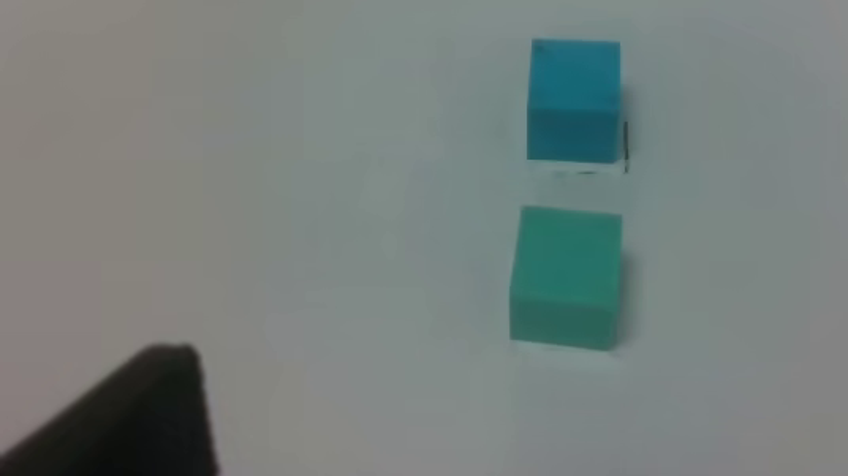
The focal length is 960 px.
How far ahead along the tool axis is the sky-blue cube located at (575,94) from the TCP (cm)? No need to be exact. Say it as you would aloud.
Twenty-nine centimetres
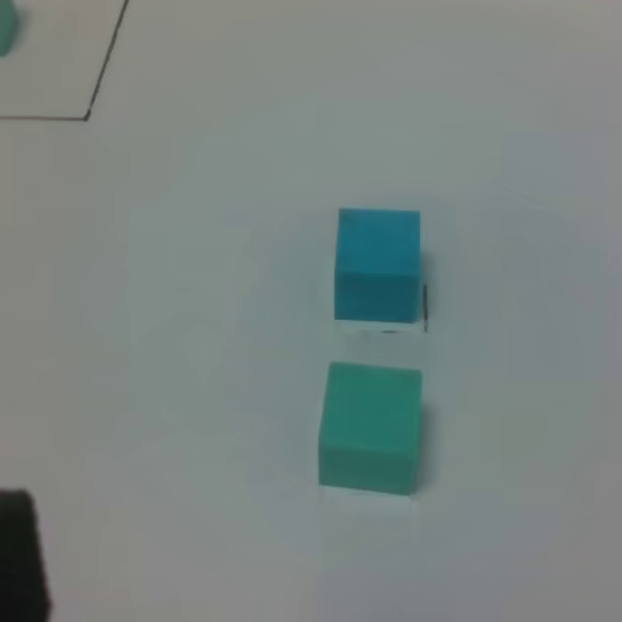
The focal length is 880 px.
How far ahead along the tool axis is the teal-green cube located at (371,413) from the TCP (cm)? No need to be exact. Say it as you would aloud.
Twenty-two centimetres
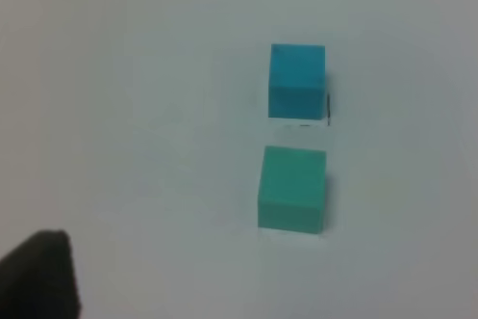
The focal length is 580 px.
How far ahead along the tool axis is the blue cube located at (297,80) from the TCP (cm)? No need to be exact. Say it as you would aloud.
Twenty-nine centimetres
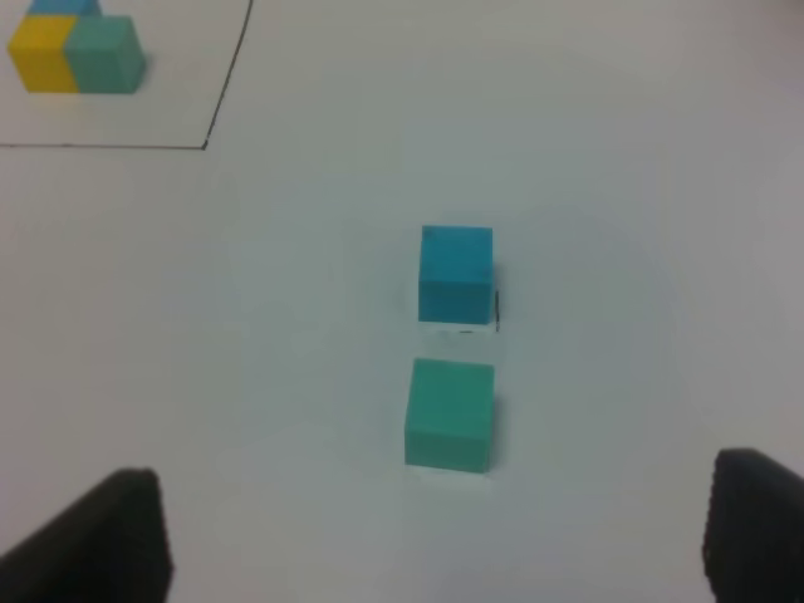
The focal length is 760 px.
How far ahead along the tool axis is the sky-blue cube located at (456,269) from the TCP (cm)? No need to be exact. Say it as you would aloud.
Twenty-nine centimetres
